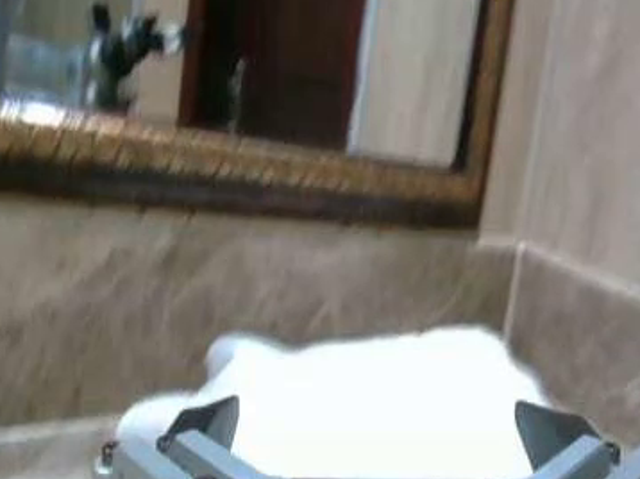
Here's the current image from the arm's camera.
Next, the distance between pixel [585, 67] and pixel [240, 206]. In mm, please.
401 millimetres
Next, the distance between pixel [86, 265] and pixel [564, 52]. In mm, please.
521 millimetres
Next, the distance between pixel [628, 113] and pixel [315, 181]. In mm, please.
335 millimetres
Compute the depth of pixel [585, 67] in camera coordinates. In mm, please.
622 millimetres
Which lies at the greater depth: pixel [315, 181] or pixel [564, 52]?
pixel [564, 52]
